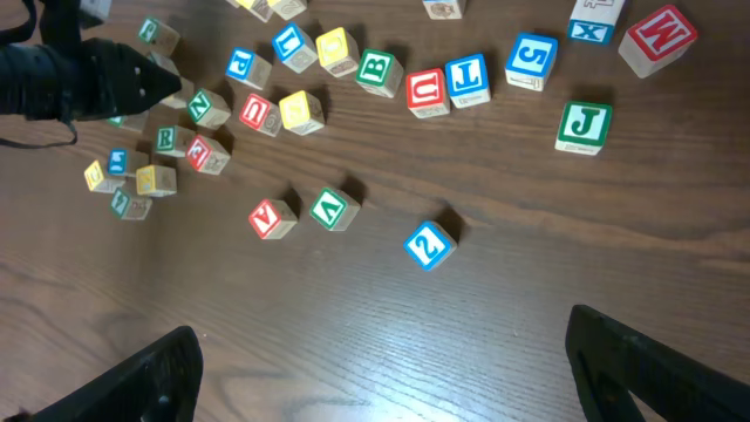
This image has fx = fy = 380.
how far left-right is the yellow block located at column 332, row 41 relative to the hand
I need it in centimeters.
Left: 3.8 centimeters
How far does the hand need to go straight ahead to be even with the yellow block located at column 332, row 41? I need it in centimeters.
31.2 centimeters
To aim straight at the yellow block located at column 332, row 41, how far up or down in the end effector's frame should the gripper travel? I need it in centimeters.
Up: 6.7 centimeters
